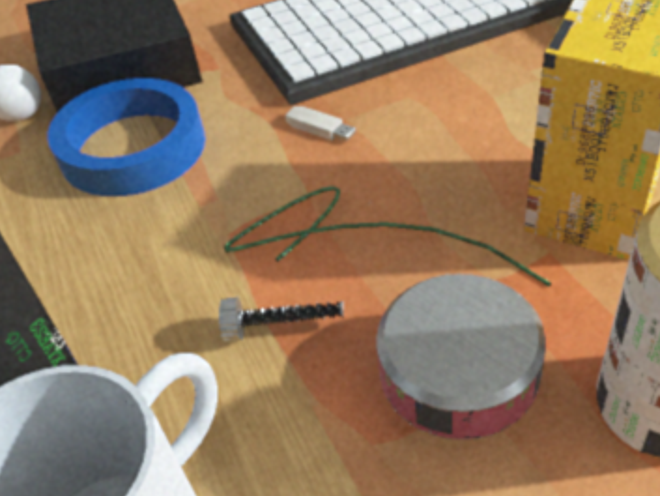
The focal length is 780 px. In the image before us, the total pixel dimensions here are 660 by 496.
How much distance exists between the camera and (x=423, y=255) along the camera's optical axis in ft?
1.54

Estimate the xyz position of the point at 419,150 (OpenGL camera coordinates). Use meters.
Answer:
(0.063, 0.067, -0.537)

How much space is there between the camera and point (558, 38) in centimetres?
38.9

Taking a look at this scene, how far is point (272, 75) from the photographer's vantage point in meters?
0.60

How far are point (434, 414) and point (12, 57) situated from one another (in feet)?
1.61

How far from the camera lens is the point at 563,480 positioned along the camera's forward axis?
0.36 m

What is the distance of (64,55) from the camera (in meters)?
0.58

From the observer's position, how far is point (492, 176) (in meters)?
0.51

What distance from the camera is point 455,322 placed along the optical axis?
15.29 inches

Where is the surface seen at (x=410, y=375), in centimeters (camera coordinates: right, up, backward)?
(3.9, -6.1, -37.0)

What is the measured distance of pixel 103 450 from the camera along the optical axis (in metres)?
0.37

